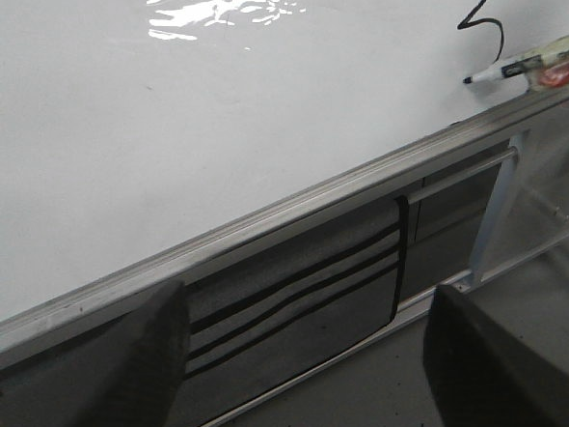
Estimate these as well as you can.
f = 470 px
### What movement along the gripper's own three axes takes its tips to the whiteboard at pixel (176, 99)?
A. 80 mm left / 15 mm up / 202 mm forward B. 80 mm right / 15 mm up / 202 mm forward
A. 80 mm left / 15 mm up / 202 mm forward

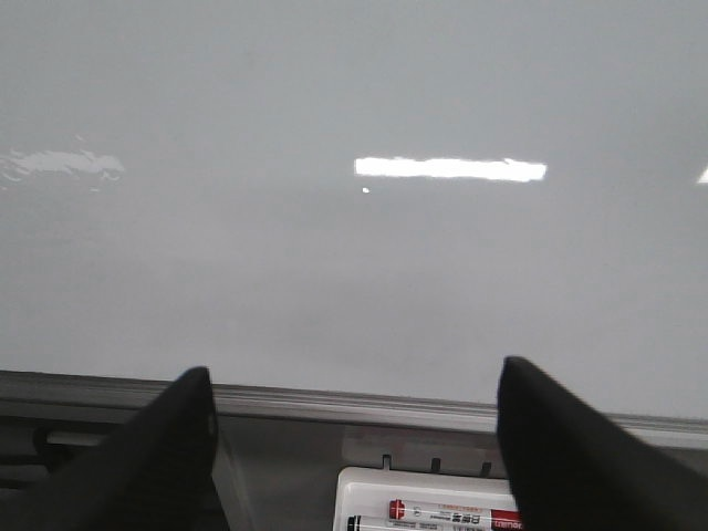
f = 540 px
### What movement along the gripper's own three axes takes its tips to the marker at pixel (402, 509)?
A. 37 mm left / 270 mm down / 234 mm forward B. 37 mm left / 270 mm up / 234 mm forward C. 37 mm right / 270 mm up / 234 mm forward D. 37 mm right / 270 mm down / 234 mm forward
D. 37 mm right / 270 mm down / 234 mm forward

